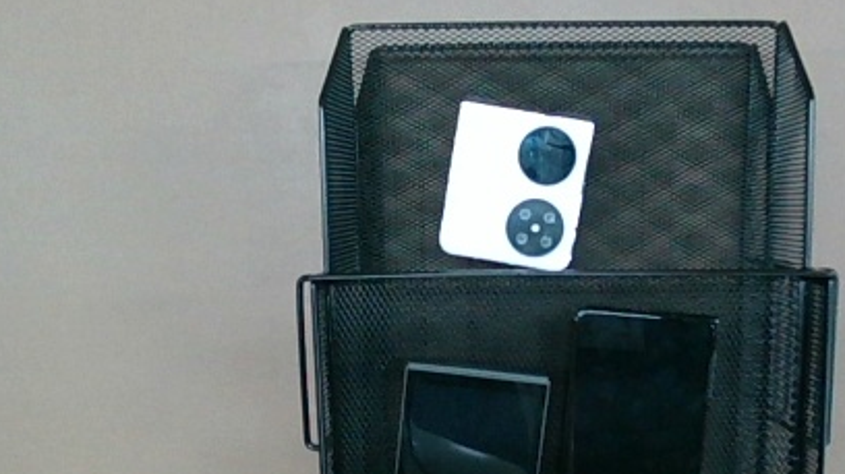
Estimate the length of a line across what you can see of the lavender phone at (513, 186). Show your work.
Physical size ≈ 7.5 cm
Edges: (447, 176), (582, 198)
Size in the image = √((582 - 447)² + (198 - 176)²) = 137 px
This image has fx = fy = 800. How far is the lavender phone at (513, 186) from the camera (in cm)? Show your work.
Distance from the camera = focal length · physical size / size in the image = 800 · 7.5 / 137 = 43.8 cm
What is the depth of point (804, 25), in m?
0.504
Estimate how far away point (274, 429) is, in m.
0.549
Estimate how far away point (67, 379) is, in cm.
54.9
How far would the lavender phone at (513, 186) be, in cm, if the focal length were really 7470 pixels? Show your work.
Distance from the camera = focal length · physical size / size in the image = 7470 · 7.5 / 137 = 408.9 cm
